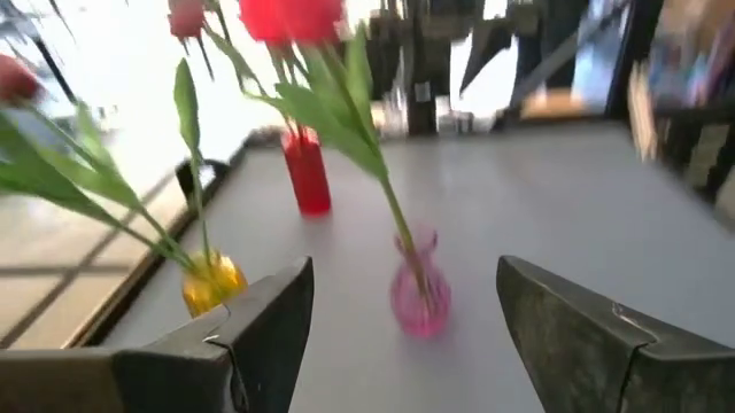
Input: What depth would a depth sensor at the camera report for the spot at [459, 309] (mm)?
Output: 392 millimetres.
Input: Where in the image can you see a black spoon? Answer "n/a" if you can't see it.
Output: n/a
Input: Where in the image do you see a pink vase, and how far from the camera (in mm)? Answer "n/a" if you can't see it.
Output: [419, 297], 351 millimetres
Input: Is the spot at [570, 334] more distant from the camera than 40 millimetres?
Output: Yes.
